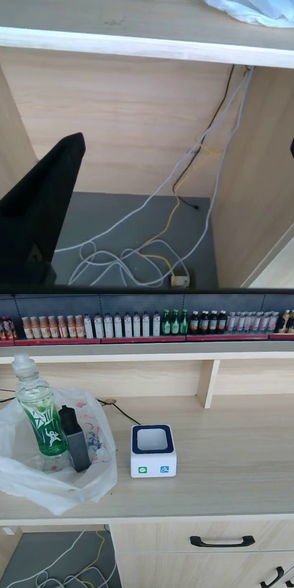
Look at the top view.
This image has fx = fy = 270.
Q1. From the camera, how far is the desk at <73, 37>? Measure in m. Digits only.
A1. 0.237

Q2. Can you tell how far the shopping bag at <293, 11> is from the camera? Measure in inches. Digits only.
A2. 9.9

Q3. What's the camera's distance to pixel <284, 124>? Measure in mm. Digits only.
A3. 590

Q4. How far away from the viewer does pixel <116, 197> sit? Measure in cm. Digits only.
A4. 129.5

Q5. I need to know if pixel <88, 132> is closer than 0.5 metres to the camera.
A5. No.

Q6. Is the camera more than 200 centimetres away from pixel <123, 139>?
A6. No.

